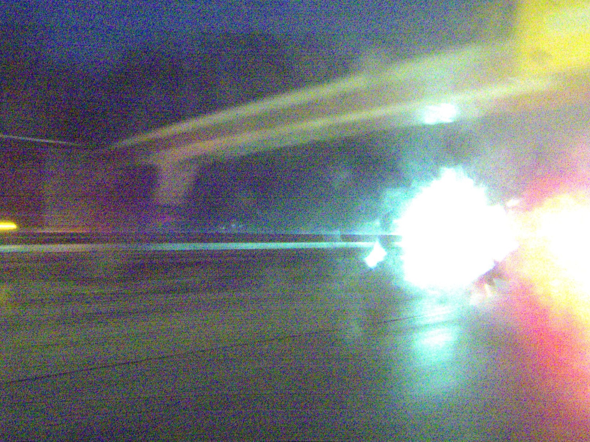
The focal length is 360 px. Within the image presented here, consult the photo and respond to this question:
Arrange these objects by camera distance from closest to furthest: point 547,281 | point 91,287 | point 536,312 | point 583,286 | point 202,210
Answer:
point 536,312 < point 91,287 < point 583,286 < point 547,281 < point 202,210

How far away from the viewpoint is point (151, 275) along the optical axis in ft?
29.0

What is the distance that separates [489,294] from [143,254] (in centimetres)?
803

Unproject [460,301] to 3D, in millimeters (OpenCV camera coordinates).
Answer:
(3325, 1562, 7179)

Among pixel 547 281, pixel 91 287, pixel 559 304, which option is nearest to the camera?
pixel 559 304

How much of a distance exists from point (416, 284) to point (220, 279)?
4.95 metres

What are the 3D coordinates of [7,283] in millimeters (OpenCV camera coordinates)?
(-5777, 1210, 7483)

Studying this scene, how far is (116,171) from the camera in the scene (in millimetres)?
15280

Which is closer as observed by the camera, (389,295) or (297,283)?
(389,295)

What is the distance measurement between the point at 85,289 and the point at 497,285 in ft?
32.3

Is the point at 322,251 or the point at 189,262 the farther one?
the point at 322,251

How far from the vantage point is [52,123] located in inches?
1053

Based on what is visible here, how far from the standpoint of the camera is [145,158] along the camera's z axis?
2909cm

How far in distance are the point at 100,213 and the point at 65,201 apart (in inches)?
48.9

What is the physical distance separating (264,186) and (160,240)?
26427 millimetres

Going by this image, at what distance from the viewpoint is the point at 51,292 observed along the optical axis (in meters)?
7.51

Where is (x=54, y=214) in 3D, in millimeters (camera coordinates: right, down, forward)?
(-9180, -234, 14171)

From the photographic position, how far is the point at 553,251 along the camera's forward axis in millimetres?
13568

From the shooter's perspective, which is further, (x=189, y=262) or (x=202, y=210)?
(x=202, y=210)

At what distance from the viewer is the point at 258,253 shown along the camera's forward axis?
10506 millimetres

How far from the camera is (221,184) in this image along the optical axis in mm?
40784

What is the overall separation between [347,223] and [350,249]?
25208 mm

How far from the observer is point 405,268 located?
497 inches
